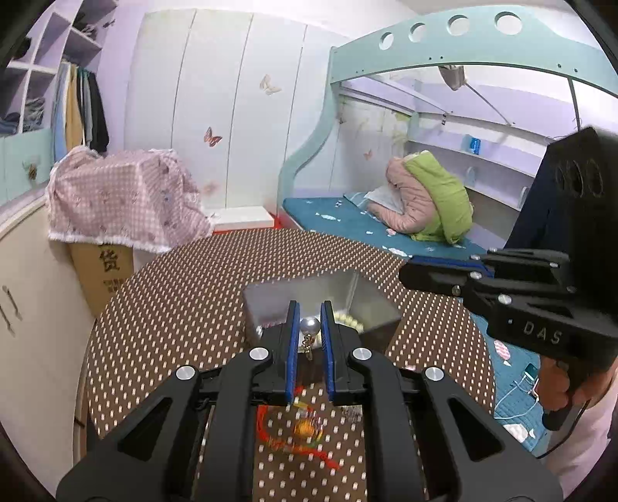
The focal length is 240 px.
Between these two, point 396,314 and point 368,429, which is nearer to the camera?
point 368,429

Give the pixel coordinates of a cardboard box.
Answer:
(96,273)

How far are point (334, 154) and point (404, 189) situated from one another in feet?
2.048

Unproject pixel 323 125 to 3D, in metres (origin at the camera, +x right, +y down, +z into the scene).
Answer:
(0.105, -0.889, 1.542)

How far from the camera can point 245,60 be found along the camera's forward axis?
113.1cm

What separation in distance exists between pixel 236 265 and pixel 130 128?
1.426 m

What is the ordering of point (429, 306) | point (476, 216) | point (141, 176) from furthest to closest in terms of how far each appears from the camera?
point (476, 216) → point (141, 176) → point (429, 306)

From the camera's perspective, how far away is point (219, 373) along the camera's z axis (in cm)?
6.9

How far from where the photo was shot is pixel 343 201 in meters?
1.797

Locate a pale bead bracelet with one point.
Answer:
(348, 321)

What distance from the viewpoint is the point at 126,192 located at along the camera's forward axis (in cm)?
66.4

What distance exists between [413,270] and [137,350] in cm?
28.4

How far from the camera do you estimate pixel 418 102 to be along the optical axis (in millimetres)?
1654

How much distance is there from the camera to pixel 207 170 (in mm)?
1406

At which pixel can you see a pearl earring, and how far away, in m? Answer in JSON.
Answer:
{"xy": [310, 326], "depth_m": 0.113}

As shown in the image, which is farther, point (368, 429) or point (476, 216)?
point (476, 216)

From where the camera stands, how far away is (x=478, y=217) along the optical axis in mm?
1374

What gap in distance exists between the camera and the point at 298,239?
50.8 centimetres

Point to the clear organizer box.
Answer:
[371,305]

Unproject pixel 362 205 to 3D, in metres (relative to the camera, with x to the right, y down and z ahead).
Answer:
(0.397, -0.321, 1.710)

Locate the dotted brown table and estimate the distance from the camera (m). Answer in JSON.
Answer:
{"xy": [174, 309], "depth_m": 0.271}

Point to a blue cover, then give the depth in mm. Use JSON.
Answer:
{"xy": [348, 220], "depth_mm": 1471}
